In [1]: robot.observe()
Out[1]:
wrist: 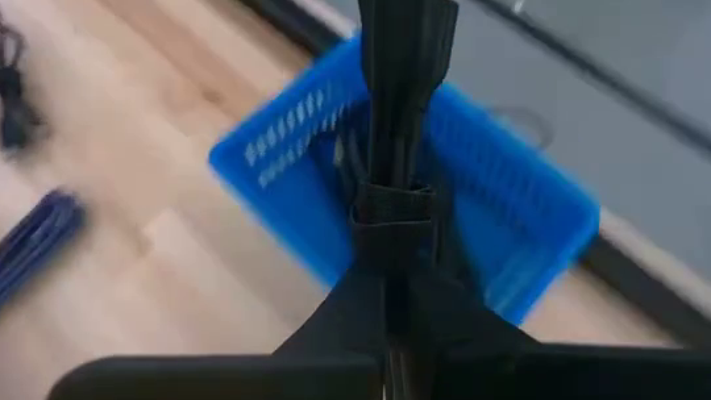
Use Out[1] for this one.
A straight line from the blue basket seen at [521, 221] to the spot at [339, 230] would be 100 millimeters long.
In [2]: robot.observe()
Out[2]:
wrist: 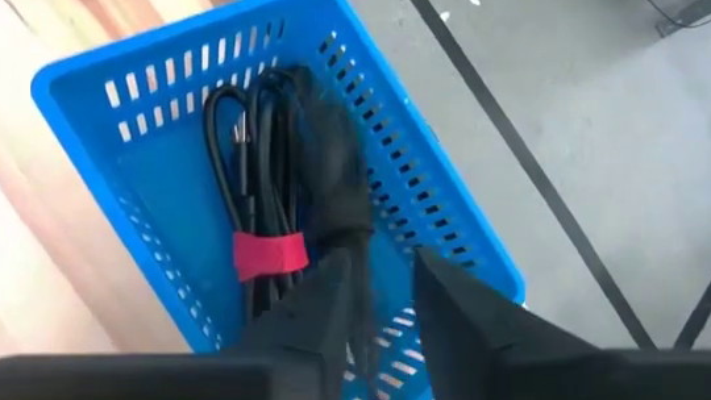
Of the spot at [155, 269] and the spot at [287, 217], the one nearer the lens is the spot at [155, 269].
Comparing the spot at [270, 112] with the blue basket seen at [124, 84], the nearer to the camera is the blue basket seen at [124, 84].
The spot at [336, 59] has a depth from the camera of 180 millimeters.
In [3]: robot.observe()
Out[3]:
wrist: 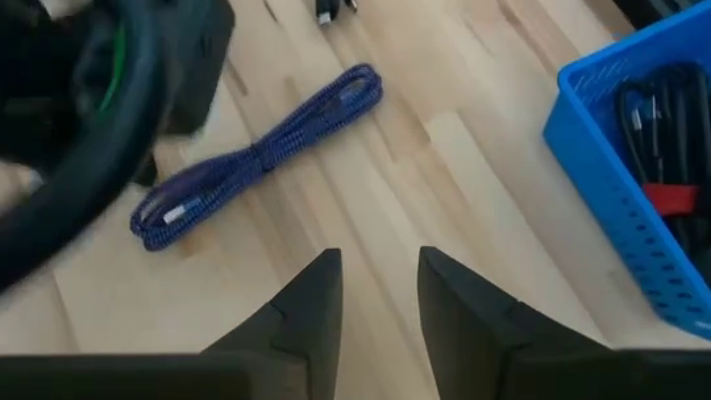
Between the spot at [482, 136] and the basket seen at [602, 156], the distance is 72 millimeters.
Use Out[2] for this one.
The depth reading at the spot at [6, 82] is 163 millimeters.
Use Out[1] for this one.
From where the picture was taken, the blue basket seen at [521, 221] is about 236 millimeters away.
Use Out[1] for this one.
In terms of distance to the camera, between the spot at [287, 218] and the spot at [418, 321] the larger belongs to the spot at [287, 218].
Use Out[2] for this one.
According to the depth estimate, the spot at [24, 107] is 164 millimeters from the camera.
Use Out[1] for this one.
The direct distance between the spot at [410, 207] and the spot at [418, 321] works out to 27 millimeters.
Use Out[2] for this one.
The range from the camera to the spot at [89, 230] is 164 millimeters.
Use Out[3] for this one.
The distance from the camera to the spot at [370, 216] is 249 millimeters.
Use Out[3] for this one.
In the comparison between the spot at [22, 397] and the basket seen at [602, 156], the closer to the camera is the spot at [22, 397].
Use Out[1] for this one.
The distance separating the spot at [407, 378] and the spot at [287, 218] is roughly 173 millimeters.
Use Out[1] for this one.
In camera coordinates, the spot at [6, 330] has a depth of 219 millimeters.
